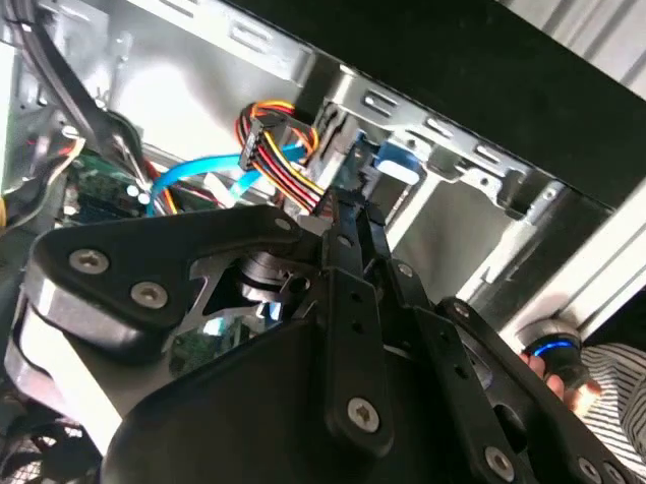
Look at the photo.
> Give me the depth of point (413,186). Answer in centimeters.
17.2cm
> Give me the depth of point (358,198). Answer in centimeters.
15.2cm
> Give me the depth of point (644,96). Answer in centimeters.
30.8cm
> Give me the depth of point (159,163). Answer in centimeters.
30.9cm
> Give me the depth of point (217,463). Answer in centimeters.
5.5cm
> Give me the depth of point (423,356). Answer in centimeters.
8.9cm
